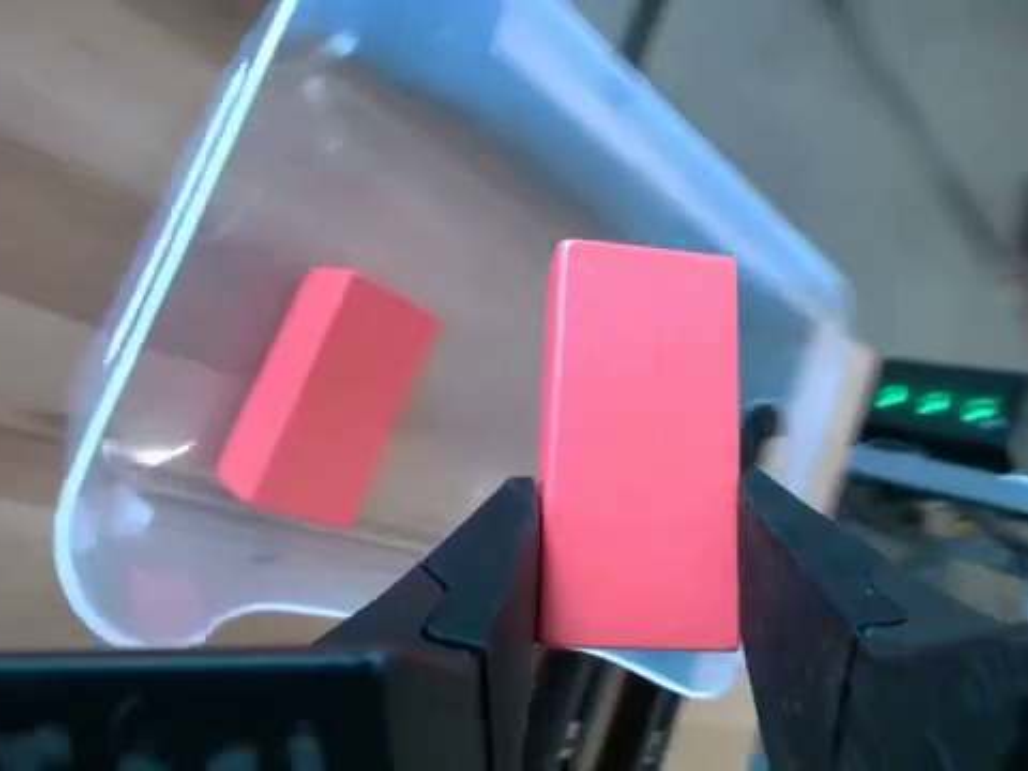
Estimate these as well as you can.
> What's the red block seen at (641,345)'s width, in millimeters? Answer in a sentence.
The physical width of the red block seen at (641,345) comes out to 29 millimeters.
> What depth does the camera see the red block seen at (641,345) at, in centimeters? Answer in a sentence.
Relative to the camera, the red block seen at (641,345) sits at a depth of 10.5 centimeters.
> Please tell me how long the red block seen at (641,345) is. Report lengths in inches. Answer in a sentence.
Taking its longest dimension, the red block seen at (641,345) measures about 2.3 inches.
